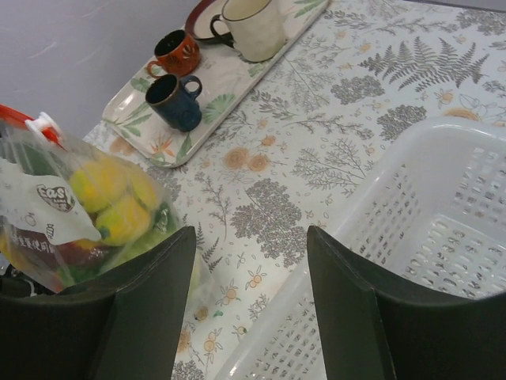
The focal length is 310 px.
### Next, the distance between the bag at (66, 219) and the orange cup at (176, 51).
Straight line: 441 mm.

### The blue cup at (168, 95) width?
Maybe 78 mm.

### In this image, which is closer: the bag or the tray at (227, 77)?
The bag is closer to the camera.

